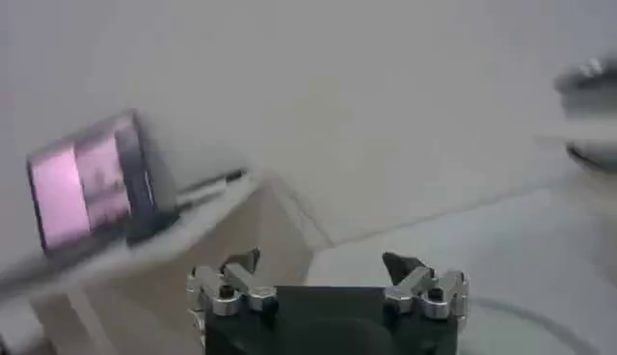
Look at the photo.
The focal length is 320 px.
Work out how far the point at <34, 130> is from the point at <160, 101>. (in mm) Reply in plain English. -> The point at <34, 130> and the point at <160, 101> sit about 407 mm from each other.
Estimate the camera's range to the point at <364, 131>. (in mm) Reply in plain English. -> The point at <364, 131> has a depth from the camera of 641 mm.
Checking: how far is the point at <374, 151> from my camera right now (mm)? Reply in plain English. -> In camera coordinates, the point at <374, 151> has a depth of 645 mm.
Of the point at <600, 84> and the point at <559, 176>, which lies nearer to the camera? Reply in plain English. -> Between the point at <600, 84> and the point at <559, 176>, the lens is nearest to the point at <600, 84>.
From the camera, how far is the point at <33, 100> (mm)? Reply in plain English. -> The point at <33, 100> has a depth from the camera of 828 mm.
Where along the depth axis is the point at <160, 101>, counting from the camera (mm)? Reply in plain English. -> The point at <160, 101> is at a depth of 739 mm.
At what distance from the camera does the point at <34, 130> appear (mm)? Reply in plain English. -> The distance between the lens and the point at <34, 130> is 846 mm.
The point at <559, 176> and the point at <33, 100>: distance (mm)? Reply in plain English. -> The 3D distance between the point at <559, 176> and the point at <33, 100> comes to 1223 mm.
